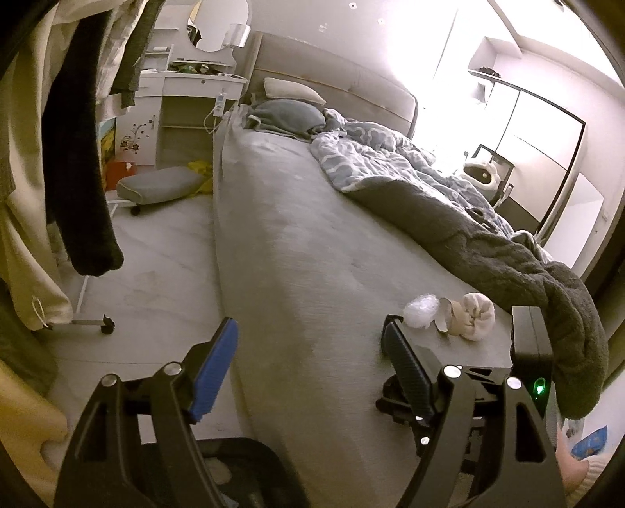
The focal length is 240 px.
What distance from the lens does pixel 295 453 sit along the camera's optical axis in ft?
0.736

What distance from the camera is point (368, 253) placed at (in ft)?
1.263

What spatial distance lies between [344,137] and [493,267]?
116.4 centimetres

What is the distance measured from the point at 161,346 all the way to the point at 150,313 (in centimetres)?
12.2

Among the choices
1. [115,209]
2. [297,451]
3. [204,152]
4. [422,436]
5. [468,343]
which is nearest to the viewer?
[422,436]

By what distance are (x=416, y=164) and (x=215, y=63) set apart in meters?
1.480

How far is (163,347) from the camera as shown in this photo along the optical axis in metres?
0.544

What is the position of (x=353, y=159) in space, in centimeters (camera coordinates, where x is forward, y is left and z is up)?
(80.6, -15.8, 35.4)

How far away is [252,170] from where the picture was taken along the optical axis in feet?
1.992

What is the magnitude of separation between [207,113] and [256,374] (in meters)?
1.523

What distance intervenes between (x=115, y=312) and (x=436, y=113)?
9.524 ft

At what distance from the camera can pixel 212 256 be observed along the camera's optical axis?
0.879m

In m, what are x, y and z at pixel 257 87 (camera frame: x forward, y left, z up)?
(1.201, 0.328, 1.065)

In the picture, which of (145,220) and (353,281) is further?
(145,220)

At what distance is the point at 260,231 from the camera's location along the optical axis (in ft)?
1.431

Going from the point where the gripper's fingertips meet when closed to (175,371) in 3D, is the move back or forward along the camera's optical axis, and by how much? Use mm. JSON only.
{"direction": "back", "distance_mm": 60}

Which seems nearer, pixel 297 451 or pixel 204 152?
pixel 297 451

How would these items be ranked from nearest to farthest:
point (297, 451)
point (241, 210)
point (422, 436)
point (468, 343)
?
point (422, 436)
point (297, 451)
point (468, 343)
point (241, 210)

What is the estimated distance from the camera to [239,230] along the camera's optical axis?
54.7cm

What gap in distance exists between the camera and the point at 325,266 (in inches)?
13.22

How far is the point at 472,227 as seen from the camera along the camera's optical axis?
0.472 metres

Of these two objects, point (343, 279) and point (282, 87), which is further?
point (282, 87)

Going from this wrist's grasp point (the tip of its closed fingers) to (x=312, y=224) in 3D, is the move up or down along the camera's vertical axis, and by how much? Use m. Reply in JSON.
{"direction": "up", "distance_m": 0.093}

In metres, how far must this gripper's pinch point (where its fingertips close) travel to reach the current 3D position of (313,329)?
0.147

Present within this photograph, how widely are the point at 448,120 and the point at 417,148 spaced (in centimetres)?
97.0

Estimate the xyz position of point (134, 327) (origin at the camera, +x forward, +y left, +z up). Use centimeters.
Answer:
(54.6, 51.7, -20.6)

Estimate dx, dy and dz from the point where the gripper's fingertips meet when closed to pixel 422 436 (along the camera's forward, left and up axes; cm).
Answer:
(0.2, -8.8, -10.5)
